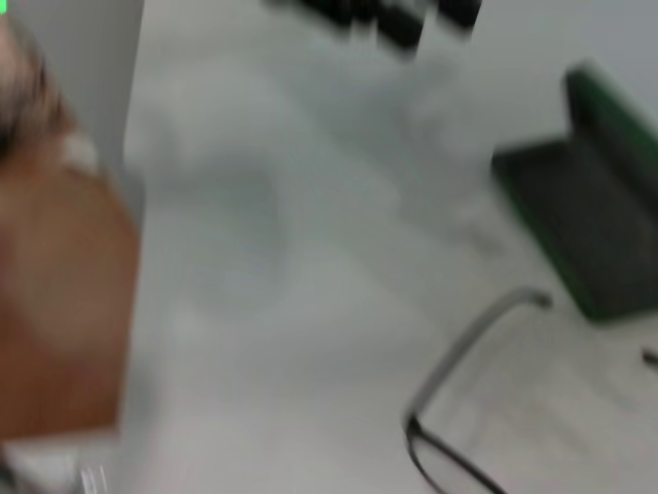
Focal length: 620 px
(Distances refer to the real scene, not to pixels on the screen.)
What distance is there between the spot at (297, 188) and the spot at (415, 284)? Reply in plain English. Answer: Around 0.130 m.
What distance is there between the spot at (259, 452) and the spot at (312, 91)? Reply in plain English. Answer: Around 0.340 m.
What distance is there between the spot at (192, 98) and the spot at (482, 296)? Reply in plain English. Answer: Around 0.332 m.
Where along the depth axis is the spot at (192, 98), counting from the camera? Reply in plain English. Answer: Looks like 0.579 m.
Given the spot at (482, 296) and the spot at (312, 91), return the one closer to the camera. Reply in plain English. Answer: The spot at (482, 296) is closer to the camera.
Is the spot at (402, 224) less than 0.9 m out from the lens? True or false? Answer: True.
